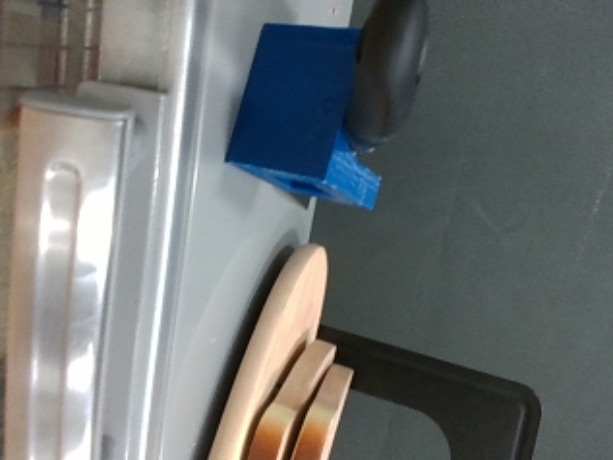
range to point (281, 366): 28.2 centimetres
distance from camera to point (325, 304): 54.8 centimetres
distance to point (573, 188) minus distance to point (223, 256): 22.5 centimetres
